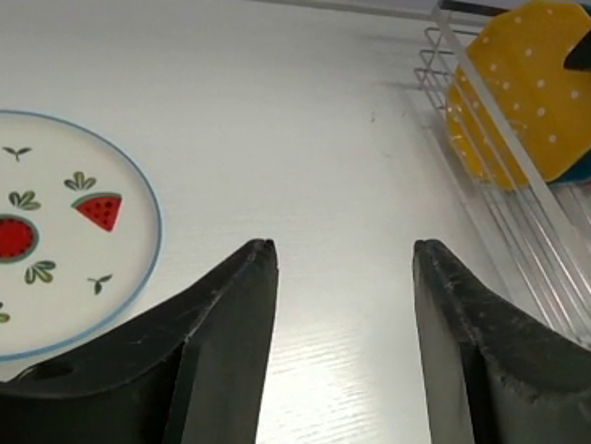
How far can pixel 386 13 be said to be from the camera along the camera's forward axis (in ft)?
2.70

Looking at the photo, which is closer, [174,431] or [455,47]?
[174,431]

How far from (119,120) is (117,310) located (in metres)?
0.19

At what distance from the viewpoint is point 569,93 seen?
0.56m

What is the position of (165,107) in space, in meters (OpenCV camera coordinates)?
(-0.116, -0.104, 0.587)

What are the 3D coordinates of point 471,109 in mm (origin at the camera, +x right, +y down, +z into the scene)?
(183, -116, 636)

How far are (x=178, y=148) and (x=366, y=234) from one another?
0.18 meters

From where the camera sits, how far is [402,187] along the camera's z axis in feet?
2.04

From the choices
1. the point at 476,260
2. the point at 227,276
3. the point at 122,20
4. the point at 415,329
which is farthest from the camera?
the point at 122,20

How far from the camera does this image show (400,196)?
613 mm

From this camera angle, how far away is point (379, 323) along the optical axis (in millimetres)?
513

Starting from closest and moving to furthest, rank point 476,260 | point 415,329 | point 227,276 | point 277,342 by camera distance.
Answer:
point 227,276 → point 277,342 → point 415,329 → point 476,260

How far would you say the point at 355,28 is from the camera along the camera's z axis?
0.77 meters

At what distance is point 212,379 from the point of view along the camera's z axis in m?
0.09

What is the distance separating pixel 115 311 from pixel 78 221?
82mm

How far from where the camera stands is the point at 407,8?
0.85m

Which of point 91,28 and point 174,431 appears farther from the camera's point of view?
point 91,28

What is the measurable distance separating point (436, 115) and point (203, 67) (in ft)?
0.88

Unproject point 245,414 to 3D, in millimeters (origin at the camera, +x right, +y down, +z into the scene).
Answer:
(-9, 35, 119)

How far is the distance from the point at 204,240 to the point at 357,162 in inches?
7.40

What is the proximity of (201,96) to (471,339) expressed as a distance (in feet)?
1.82

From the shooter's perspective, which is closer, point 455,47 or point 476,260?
point 476,260

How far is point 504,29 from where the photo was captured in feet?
2.06
